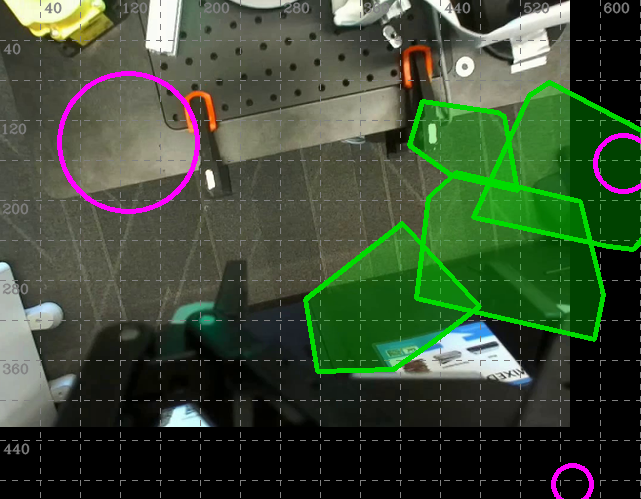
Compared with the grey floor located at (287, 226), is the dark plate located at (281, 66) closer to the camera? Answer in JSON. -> {"estimate": true}
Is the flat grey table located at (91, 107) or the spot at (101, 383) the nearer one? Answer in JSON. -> {"estimate": "spot at (101, 383)"}
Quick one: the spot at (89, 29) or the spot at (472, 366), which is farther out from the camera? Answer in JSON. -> {"estimate": "spot at (472, 366)"}
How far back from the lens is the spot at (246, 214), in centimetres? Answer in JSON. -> {"estimate_cm": 127.8}
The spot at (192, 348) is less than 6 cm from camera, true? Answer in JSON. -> {"estimate": false}
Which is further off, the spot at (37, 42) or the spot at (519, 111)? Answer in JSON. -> {"estimate": "spot at (519, 111)"}
